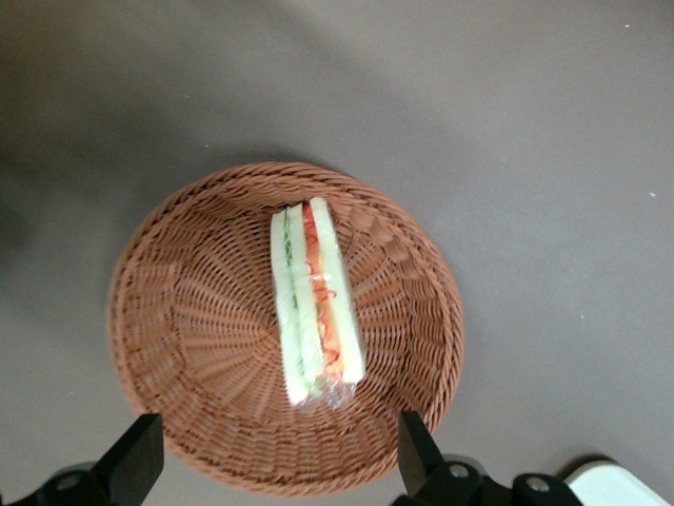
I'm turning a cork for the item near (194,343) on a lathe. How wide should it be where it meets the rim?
27.6 centimeters
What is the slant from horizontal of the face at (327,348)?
39 deg
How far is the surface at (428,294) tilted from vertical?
26 deg
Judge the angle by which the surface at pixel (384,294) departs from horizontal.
8 deg
